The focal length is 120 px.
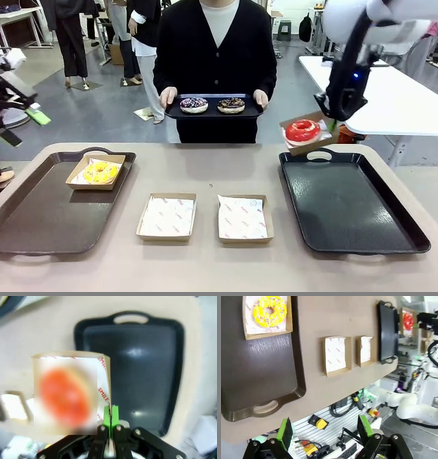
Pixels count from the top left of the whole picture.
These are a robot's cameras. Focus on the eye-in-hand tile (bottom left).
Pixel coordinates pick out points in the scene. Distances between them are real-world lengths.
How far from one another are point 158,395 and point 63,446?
0.327 metres

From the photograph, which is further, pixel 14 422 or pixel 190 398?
pixel 14 422

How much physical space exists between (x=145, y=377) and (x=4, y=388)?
0.555m

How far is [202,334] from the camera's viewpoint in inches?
10.88

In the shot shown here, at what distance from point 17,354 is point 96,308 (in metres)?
0.303

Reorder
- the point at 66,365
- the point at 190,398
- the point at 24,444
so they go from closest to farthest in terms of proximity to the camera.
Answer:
the point at 66,365
the point at 190,398
the point at 24,444

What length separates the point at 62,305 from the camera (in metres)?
0.273

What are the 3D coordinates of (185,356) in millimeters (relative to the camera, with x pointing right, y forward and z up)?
(217, 305, 69)

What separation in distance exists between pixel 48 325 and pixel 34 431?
0.461m

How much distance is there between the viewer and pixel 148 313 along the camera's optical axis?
0.268 m

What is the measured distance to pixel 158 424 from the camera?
0.390 meters

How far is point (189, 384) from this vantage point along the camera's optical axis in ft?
1.104

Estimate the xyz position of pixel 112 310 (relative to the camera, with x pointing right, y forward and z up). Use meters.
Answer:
(0.006, 0.273, 0.173)

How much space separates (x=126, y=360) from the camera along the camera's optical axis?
1.047 feet

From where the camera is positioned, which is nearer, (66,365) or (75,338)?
(66,365)

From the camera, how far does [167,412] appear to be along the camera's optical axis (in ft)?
1.205

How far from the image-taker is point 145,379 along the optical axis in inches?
13.17
